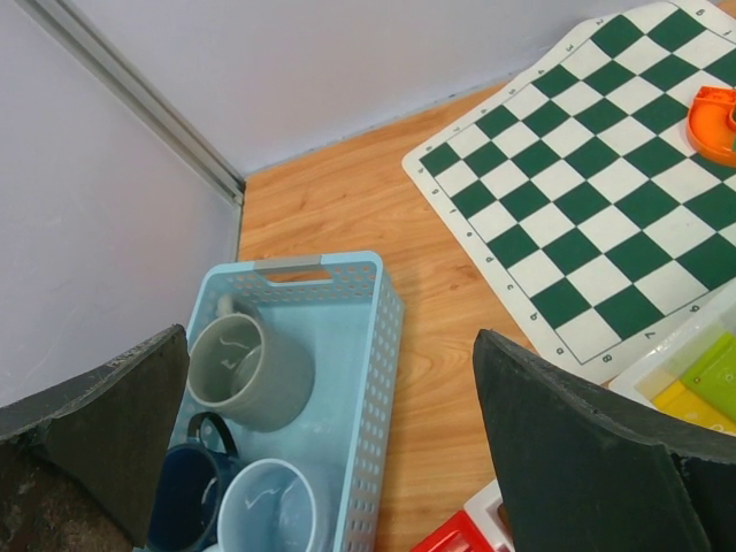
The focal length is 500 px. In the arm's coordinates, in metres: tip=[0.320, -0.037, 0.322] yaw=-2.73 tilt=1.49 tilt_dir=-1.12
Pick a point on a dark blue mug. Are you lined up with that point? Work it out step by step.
Dark blue mug: at (199, 470)
Going straight down, the gripper lands at: (516, 501)
Error right in the picture ≈ -0.265 m
Error up in the picture ≈ 0.037 m
Picture right, in the arm's axes = (cos(yaw), sin(yaw)) = (cos(-2.73), sin(-2.73)) = (-0.916, -0.400)
Picture up, in the arm's axes = (-sin(yaw), cos(yaw)) = (0.400, -0.916)
Move = error right × picture right + error up × picture up = -0.265 × (-0.916, -0.400) + 0.037 × (0.400, -0.916) = (0.258, 0.072) m
New position = tip + move = (0.320, -0.037) + (0.258, 0.072) = (0.578, 0.035) m
Distance to move = √(0.258² + 0.072²) = 0.268 m
Lined up (within 0.02 m)? 0.268 ≥ 0.02, so no
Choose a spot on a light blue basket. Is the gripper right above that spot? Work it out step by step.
Light blue basket: at (338, 313)
Going straight down, the gripper lands at: (516, 501)
Error right in the picture ≈ -0.144 m
Error up in the picture ≈ 0.195 m
Picture right, in the arm's axes = (cos(yaw), sin(yaw)) = (cos(-2.73), sin(-2.73)) = (-0.916, -0.400)
Picture up, in the arm's axes = (-sin(yaw), cos(yaw)) = (0.400, -0.916)
Move = error right × picture right + error up × picture up = -0.144 × (-0.916, -0.400) + 0.195 × (0.400, -0.916) = (0.210, -0.121) m
New position = tip + move = (0.320, -0.037) + (0.210, -0.121) = (0.530, -0.158) m
Distance to move = √(0.210² + (-0.121)²) = 0.242 m
Lined up (within 0.02 m)? 0.242 ≥ 0.02, so no
